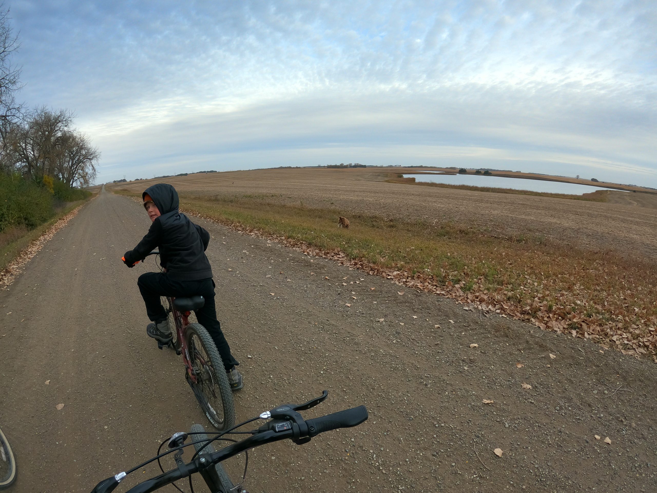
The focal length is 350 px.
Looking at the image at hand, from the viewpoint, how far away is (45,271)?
944 cm

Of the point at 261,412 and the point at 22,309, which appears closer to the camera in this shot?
the point at 261,412

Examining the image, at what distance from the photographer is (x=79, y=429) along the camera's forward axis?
3.51 meters

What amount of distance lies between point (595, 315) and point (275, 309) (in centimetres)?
525

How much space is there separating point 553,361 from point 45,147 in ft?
205

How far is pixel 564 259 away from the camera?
36.5 feet

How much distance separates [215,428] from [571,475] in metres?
3.21

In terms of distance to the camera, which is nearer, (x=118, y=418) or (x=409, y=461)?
(x=409, y=461)

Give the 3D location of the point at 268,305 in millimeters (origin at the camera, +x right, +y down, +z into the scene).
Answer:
(-1067, 1049, 6250)

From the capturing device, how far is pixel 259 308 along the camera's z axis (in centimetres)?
612

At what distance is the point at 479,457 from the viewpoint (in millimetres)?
3139

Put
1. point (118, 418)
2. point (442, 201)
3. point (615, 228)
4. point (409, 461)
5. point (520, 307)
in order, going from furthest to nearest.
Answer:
point (442, 201) > point (615, 228) > point (520, 307) > point (118, 418) > point (409, 461)

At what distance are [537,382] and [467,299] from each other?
88.4 inches

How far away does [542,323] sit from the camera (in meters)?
5.43

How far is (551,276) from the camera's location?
827 cm

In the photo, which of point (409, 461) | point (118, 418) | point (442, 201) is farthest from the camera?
point (442, 201)

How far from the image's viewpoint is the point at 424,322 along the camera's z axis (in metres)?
5.54

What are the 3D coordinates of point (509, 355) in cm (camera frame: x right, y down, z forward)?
(240, 145, 466)

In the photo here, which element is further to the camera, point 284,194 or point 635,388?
point 284,194

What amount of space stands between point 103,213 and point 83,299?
21.4m

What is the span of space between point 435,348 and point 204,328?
308 centimetres

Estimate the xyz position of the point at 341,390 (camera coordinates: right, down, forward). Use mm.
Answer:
(144, 1636, 3977)

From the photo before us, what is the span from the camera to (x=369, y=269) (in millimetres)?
7980
